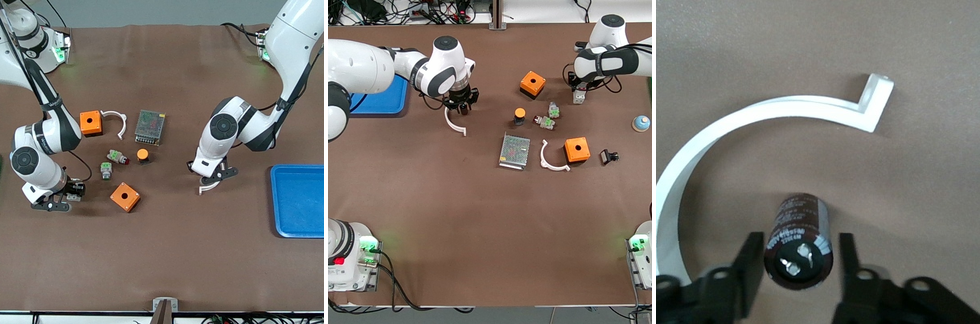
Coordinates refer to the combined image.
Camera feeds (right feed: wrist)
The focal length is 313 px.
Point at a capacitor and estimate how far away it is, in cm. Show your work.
Pixel: (799, 235)
Opposite edges: (768, 241), (831, 241)
Size in the image = 831 - 768 = 63 px
Actual size ≈ 2.7 cm
Distance from the camera = focal length · actual size / size in the image = 313 · 2.7 / 63 = 13.4 cm
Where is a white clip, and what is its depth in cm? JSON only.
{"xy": [713, 134], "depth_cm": 14.0}
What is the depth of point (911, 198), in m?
0.174
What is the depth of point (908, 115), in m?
0.165
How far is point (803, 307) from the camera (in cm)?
18.6
